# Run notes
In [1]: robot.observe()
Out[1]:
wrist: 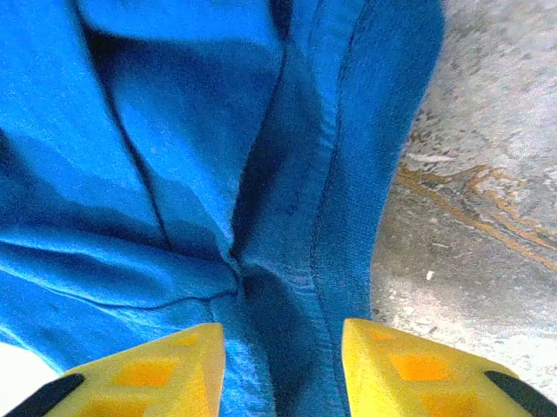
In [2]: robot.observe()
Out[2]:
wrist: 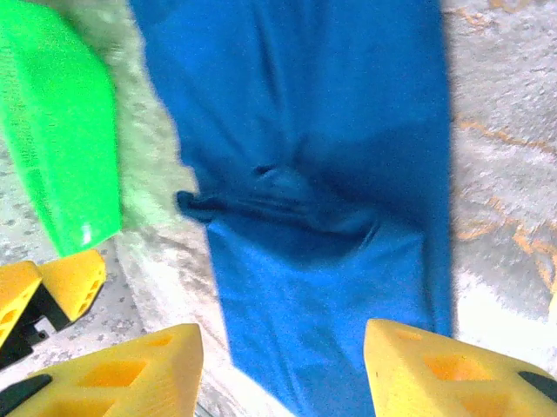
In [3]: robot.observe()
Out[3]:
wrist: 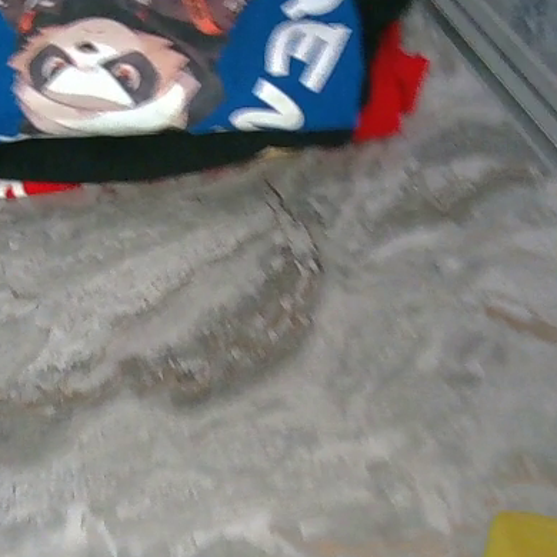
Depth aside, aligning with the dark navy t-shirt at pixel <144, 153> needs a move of 3.2 centimetres to the left and 3.1 centimetres up.
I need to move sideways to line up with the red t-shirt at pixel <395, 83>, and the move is 10.4 centimetres to the right.
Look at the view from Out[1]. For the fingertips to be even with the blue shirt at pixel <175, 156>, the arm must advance 1.5 centimetres.
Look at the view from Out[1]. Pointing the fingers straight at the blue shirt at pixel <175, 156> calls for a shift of 2.8 centimetres to the left and 4.7 centimetres up.
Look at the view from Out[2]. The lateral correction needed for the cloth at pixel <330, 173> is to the right.
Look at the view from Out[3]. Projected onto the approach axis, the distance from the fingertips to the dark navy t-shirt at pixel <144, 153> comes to 25.2 centimetres.
